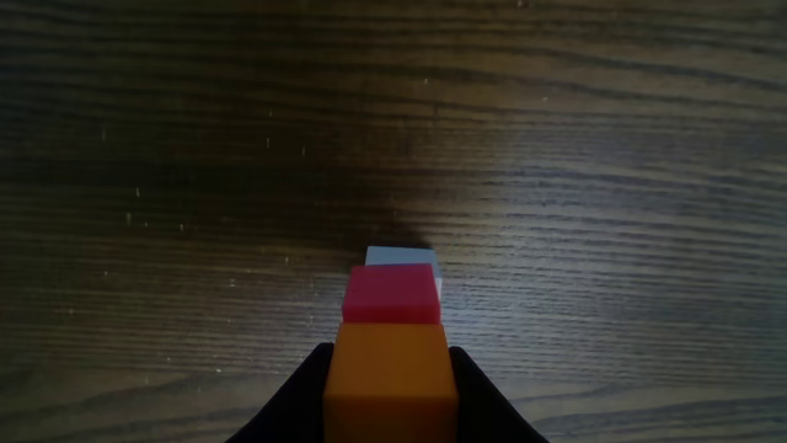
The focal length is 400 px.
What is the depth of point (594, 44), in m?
0.134
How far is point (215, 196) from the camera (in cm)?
14.9
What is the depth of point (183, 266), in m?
0.157
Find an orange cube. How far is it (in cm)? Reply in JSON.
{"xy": [391, 368], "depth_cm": 7.9}
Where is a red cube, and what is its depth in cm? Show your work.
Pixel: (395, 295)
Endpoints: (347, 292), (437, 293)
Size in pixels = sqrt((437 - 347)**2 + (293 - 292)**2) = 90 px
True size ~ 2.4 cm
Distance = focal length * true size / size in pixels = 400 * 2.4 / 90 = 10.7 cm
